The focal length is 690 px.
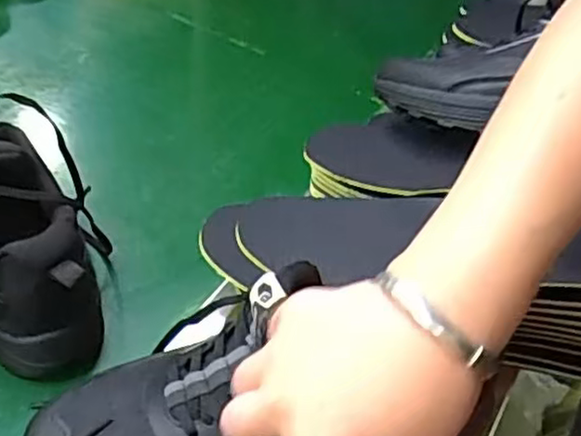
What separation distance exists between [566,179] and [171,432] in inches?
9.81

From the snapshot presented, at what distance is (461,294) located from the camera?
0.244m

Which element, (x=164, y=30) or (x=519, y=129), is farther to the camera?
(x=164, y=30)

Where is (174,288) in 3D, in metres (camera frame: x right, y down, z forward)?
(-0.103, 0.063, 0.597)

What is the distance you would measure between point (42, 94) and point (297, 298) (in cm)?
64.7

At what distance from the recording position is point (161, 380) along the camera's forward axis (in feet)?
1.325

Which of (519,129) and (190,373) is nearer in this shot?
(519,129)

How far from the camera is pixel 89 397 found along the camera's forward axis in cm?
40.9

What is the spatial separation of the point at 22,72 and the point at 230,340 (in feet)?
1.964

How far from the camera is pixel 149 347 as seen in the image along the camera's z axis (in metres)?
0.546

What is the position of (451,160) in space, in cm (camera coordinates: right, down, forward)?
(13.9, -4.9, 60.6)

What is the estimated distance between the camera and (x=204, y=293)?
1.935 feet

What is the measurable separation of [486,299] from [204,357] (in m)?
0.208

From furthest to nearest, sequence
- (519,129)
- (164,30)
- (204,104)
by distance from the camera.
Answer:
(164,30)
(204,104)
(519,129)

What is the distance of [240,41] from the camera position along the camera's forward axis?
0.962 m

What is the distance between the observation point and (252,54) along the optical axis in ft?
3.064

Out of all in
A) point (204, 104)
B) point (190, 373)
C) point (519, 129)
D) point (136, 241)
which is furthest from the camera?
point (204, 104)

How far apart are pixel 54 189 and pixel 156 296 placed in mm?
131

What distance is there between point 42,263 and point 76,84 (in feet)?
1.484

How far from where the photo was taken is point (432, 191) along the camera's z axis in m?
0.555

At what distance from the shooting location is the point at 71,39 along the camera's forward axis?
3.014 feet

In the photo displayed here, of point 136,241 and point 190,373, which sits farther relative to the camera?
point 136,241

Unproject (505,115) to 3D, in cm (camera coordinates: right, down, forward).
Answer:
(8.5, -4.0, 28.1)
